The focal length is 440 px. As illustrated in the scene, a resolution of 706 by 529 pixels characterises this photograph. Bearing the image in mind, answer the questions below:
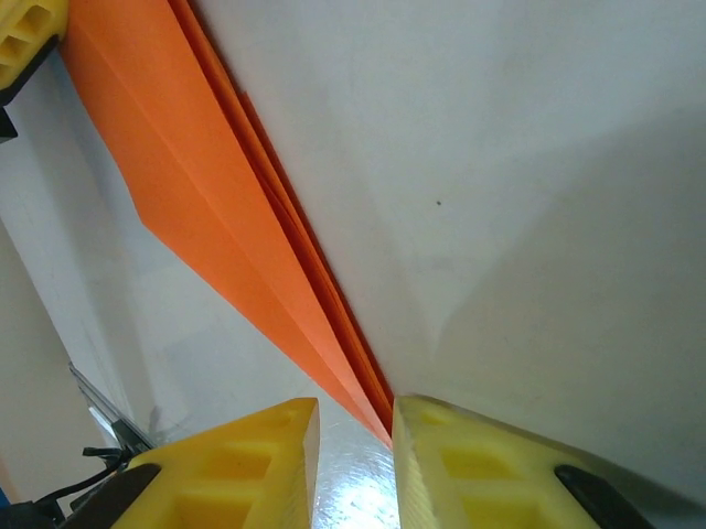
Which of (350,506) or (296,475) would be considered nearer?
(296,475)

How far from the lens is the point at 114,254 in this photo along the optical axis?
221 mm

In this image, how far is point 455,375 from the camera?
8.2 centimetres

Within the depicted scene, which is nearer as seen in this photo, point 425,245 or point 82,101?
point 425,245

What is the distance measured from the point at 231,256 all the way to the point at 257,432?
6.3 centimetres

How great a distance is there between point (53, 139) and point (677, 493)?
27.1 cm

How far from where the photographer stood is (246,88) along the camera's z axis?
9.3cm

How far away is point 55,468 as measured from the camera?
0.60 meters

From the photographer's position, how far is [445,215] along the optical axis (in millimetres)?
70

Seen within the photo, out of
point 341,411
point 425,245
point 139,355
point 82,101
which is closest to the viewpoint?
point 425,245

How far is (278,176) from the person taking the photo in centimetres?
9.6

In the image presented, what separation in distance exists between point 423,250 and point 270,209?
0.04m

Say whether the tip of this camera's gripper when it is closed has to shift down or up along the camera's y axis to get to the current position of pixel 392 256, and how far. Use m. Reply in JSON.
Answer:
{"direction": "up", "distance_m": 0.035}

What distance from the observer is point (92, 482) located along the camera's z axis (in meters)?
0.38

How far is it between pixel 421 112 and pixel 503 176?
0.02m

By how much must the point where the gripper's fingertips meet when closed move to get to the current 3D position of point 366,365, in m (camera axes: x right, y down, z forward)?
(0.002, -0.010, 0.006)

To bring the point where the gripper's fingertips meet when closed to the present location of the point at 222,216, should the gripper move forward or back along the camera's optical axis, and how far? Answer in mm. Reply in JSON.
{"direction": "forward", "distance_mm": 25}

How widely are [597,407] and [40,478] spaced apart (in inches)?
29.43

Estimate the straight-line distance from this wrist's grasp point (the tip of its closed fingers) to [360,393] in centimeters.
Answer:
1.0

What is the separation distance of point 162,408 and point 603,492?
0.28 meters

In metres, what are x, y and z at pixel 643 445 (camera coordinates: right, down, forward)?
(0.042, 0.026, 0.061)

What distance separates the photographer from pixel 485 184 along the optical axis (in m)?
0.06

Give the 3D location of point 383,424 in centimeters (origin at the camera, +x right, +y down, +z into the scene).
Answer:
(0.8, 3.8, 10.2)

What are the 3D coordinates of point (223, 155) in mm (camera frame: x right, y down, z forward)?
(-31, -27, 106)

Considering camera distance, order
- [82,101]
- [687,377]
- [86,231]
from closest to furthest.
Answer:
1. [687,377]
2. [82,101]
3. [86,231]

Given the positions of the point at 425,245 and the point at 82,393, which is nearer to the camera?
the point at 425,245

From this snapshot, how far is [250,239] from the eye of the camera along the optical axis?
11.3cm
